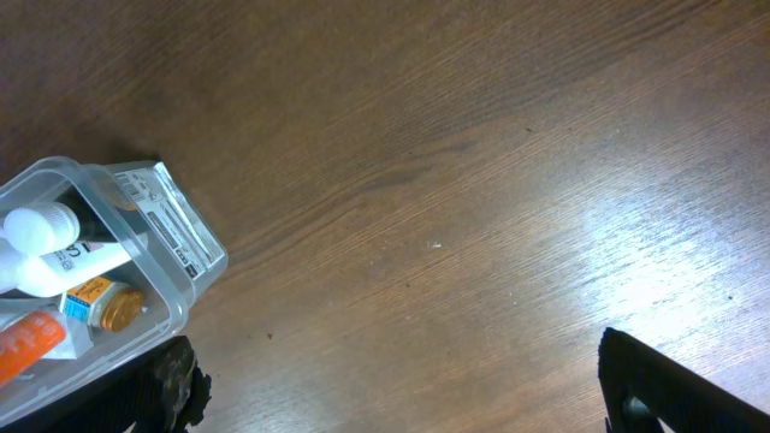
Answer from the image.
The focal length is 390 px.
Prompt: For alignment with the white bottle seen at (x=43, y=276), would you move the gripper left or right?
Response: left

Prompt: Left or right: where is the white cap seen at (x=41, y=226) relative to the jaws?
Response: left

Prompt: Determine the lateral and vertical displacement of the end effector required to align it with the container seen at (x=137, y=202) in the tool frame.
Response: 0.168m left, then 0.032m down

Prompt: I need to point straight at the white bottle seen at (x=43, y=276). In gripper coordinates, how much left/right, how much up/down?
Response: 0.219m left, then 0.068m down

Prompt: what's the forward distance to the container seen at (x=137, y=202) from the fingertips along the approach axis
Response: 0.173m

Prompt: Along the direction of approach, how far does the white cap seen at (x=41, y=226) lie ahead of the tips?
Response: 0.127m

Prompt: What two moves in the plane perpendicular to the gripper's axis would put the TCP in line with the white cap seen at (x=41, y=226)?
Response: 0.197m left, then 0.028m down

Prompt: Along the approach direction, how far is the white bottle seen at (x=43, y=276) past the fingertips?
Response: 0.137m

